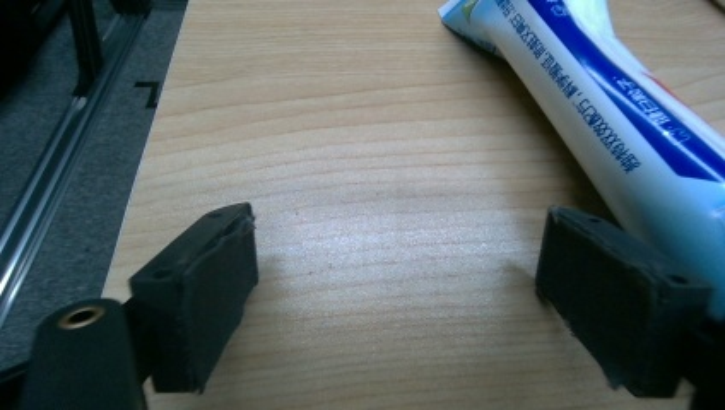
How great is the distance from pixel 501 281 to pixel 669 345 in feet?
0.15

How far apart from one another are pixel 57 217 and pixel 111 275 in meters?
0.90

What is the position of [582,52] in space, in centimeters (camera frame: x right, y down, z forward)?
(5.9, -4.1, 9.9)

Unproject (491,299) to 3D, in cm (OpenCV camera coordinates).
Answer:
(3.5, 2.5, 10.0)

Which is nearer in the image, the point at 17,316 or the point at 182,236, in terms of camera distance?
the point at 182,236

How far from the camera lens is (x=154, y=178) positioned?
0.12m

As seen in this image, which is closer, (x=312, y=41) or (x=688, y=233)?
(x=688, y=233)

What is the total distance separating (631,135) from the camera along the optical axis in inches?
3.42

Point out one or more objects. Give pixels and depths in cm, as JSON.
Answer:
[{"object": "tube", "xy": [616, 110], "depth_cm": 9.0}]

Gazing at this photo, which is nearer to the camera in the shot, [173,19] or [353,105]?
[353,105]

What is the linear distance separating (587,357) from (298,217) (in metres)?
0.09

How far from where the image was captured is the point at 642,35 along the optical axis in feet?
0.50

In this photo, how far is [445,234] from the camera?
0.11 metres

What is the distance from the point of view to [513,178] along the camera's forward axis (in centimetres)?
11.9

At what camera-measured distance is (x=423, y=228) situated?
0.11 m

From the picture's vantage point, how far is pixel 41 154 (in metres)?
0.86

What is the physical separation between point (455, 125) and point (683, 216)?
0.226ft

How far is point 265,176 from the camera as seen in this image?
0.12 m
